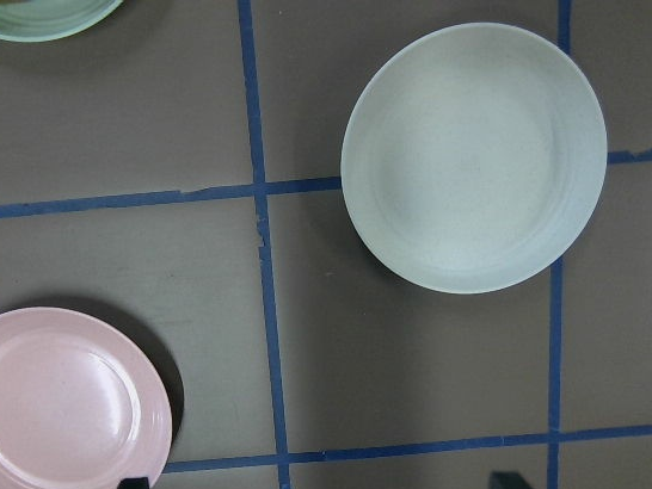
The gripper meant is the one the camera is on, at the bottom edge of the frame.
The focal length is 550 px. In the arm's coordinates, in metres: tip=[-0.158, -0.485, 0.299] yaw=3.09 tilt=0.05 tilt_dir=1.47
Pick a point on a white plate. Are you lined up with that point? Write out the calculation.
White plate: at (475, 149)
Going straight down, the gripper lands at: (291, 296)
Offset right in the picture ≈ 0.148 m
Offset up in the picture ≈ 0.118 m
Picture right, in the arm's axes = (cos(yaw), sin(yaw)) = (cos(3.09), sin(3.09)) = (-0.999, 0.052)
Picture up, in the arm's axes = (-sin(yaw), cos(yaw)) = (-0.052, -0.999)
Move = offset right × picture right + offset up × picture up = 0.148 × (-0.999, 0.052) + 0.118 × (-0.052, -0.999) = (-0.154, -0.110) m
Goal = tip + move = (-0.158, -0.485) + (-0.154, -0.110) = (-0.312, -0.595) m
Length of the move = √((-0.154)² + (-0.110)²) = 0.189 m
Lined up (within 0.02 m)? 0.189 ≥ 0.02, so no
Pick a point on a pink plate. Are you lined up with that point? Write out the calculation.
Pink plate: at (50, 408)
Going straight down, the gripper lands at: (291, 296)
Offset right in the picture ≈ -0.212 m
Offset up in the picture ≈ -0.096 m
Picture right, in the arm's axes = (cos(yaw), sin(yaw)) = (cos(3.09), sin(3.09)) = (-0.999, 0.052)
Picture up, in the arm's axes = (-sin(yaw), cos(yaw)) = (-0.052, -0.999)
Move = offset right × picture right + offset up × picture up = -0.212 × (-0.999, 0.052) + (-0.096) × (-0.052, -0.999) = (0.217, 0.085) m
Goal = tip + move = (-0.158, -0.485) + (0.217, 0.085) = (0.059, -0.400) m
Length of the move = √(0.217² + 0.085²) = 0.233 m
Lined up (within 0.02 m)? 0.233 ≥ 0.02, so no
